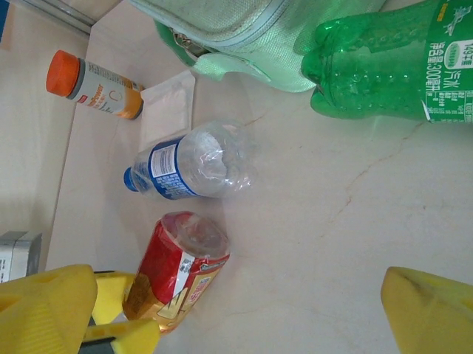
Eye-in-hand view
<question>Say the green bottle at (373, 64) is blown leftward. Does it drift toward the middle or the edge of the image?</question>
<answer>the middle</answer>
<question>If I push the green bottle at (373, 64) from its right side, will it move away from the centre or toward the centre of the photo?</question>
<answer>toward the centre</answer>
<question>Suppose the lens is sharp at the distance of the green bottle at (373, 64). Is the white packet at (166, 116) blurry from being behind the focus or in front of the focus?</question>
<answer>behind the focus</answer>
